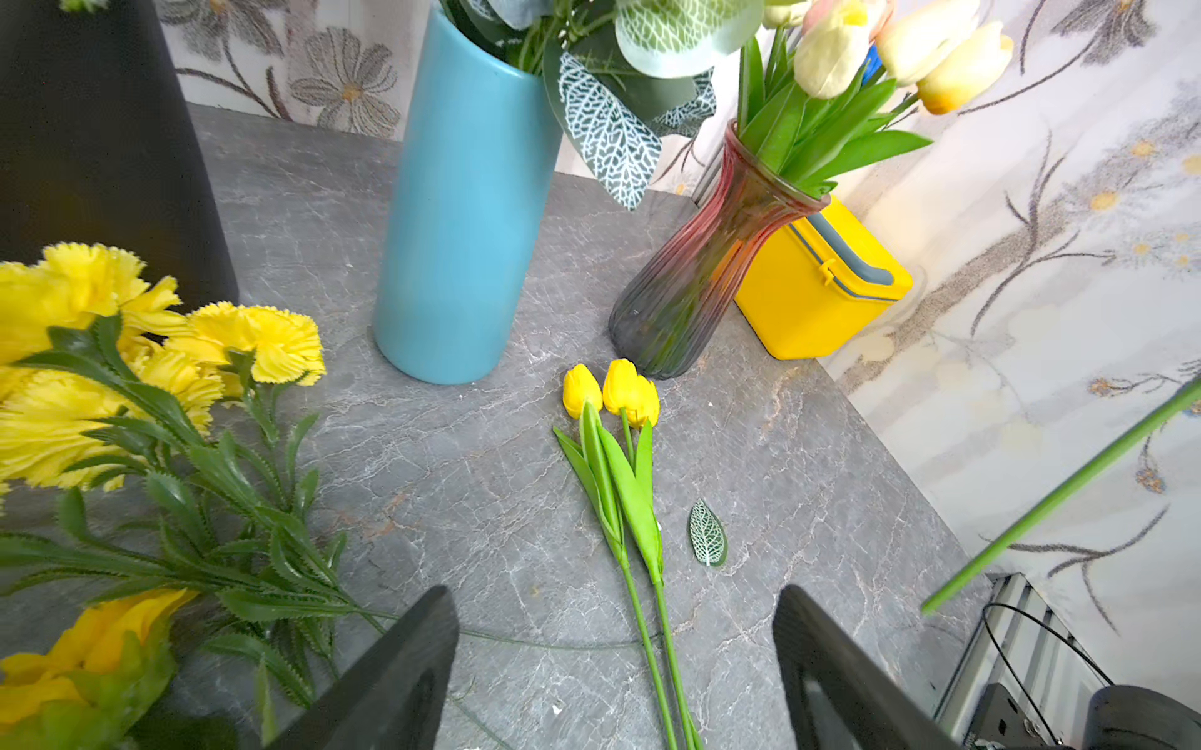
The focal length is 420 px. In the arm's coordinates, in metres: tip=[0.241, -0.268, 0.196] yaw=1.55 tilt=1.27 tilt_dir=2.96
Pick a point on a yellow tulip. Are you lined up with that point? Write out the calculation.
Yellow tulip: at (973, 66)
Going straight down, the gripper lands at: (446, 714)
Error right in the image ≈ 0.154 m
Error up in the image ≈ 0.239 m
Image right, in the arm's axes = (cos(yaw), sin(yaw)) = (cos(1.55), sin(1.55)) = (0.021, 1.000)
Image up, in the arm's axes = (-sin(yaw), cos(yaw)) = (-1.000, 0.021)
Move = error right × image right + error up × image up = 0.154 × (0.021, 1.000) + 0.239 × (-1.000, 0.021) = (-0.236, 0.159) m
Target = tip + move = (0.241, -0.268) + (-0.236, 0.159) = (0.005, -0.109) m
Length of the move = √((-0.236)² + 0.159²) = 0.285 m
Lined up (within 0.02 m)? 0.285 ≥ 0.02, so no
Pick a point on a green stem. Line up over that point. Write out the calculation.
Green stem: at (660, 694)
Going straight down, the gripper lands at: (446, 714)
Error right in the image ≈ 0.127 m
Error up in the image ≈ 0.016 m
Image right, in the arm's axes = (cos(yaw), sin(yaw)) = (cos(1.55), sin(1.55)) = (0.021, 1.000)
Image up, in the arm's axes = (-sin(yaw), cos(yaw)) = (-1.000, 0.021)
Move = error right × image right + error up × image up = 0.127 × (0.021, 1.000) + 0.016 × (-1.000, 0.021) = (-0.013, 0.127) m
Target = tip + move = (0.241, -0.268) + (-0.013, 0.127) = (0.228, -0.141) m
Length of the move = √((-0.013)² + 0.127²) = 0.128 m
Lined up already (within 0.02 m)? 0.128 ≥ 0.02, so no
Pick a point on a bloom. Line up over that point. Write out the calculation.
Bloom: at (832, 50)
Going straight down, the gripper lands at: (446, 714)
Error right in the image ≈ 0.072 m
Error up in the image ≈ 0.223 m
Image right, in the arm's axes = (cos(yaw), sin(yaw)) = (cos(1.55), sin(1.55)) = (0.021, 1.000)
Image up, in the arm's axes = (-sin(yaw), cos(yaw)) = (-1.000, 0.021)
Move = error right × image right + error up × image up = 0.072 × (0.021, 1.000) + 0.223 × (-1.000, 0.021) = (-0.221, 0.077) m
Target = tip + move = (0.241, -0.268) + (-0.221, 0.077) = (0.020, -0.191) m
Length of the move = √((-0.221)² + 0.077²) = 0.234 m
Lined up already (within 0.02 m)? 0.234 ≥ 0.02, so no
